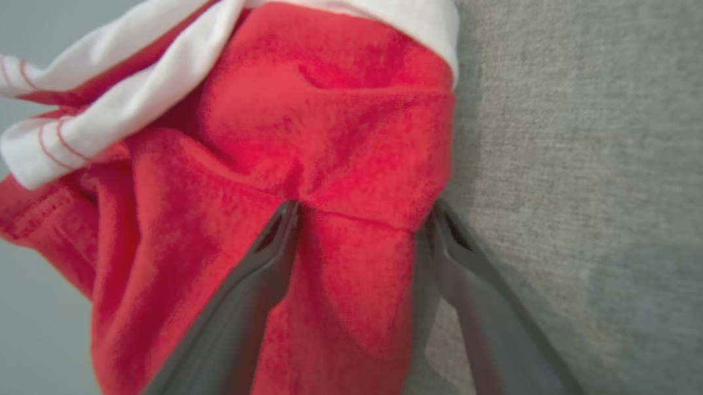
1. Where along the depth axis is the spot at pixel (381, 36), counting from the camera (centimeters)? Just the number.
8.0
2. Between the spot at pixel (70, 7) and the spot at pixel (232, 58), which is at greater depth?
spot at pixel (70, 7)
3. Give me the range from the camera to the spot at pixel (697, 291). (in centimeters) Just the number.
6.2
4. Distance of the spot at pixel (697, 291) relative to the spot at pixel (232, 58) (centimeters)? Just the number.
12.9
